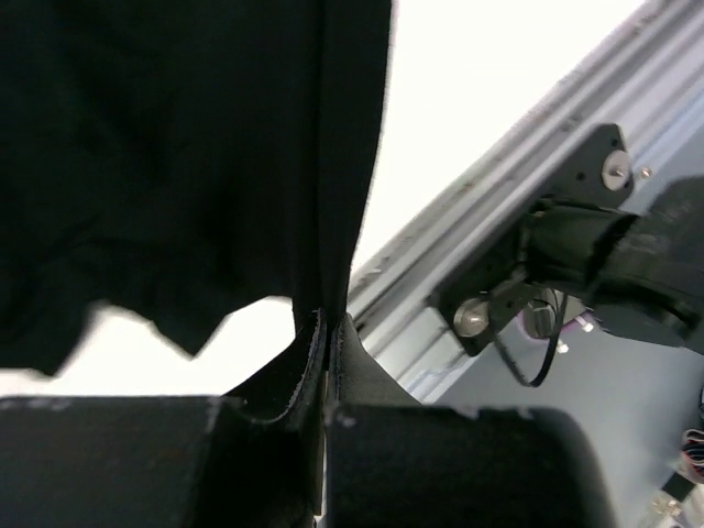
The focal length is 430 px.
Work out how far the point at [452, 352] is from the camera's viewpoint.
(1) 565 mm (2) 1756 mm (3) 320 mm (4) 996 mm
Answer:
(3)
Which object has the greater depth, the point at [84, 47] or the point at [594, 50]?
(1) the point at [594, 50] (2) the point at [84, 47]
Answer:
(1)
Distance of the point at [84, 47] relative to the point at [452, 352]?
(1) 545 mm (2) 280 mm
Answer:
(2)
In terms of distance from the camera, by what margin does the point at [545, 273] exceed the point at [702, 230]?
(1) 95 mm (2) 46 mm
Answer:
(1)
Now find how far the point at [283, 146] is from the point at [545, 273].
(1) 196 mm (2) 90 mm
Answer:
(1)
What is the distance between the camera and the point at [129, 377]?
(1) 222 mm (2) 380 mm
Answer:
(1)
Straight-line distance, the point at [129, 377] to the point at [702, 230]?
(1) 451 mm (2) 288 mm (3) 707 mm
Answer:
(2)
Depth reading at the point at [283, 146]?
(1) 125 mm (2) 205 mm (3) 548 mm (4) 335 mm
Answer:
(2)
